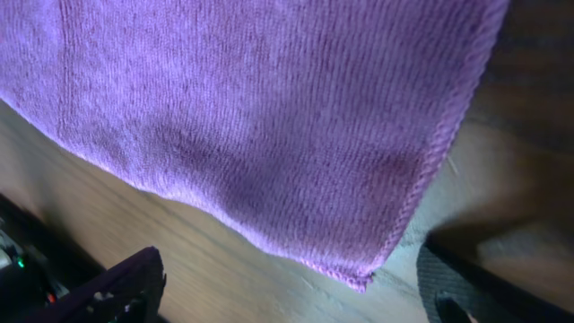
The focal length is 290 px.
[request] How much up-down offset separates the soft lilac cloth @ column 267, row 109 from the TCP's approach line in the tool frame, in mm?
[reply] Up 46 mm
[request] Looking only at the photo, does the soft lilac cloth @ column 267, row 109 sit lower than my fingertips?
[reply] No
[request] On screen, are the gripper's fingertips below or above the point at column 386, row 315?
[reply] Above
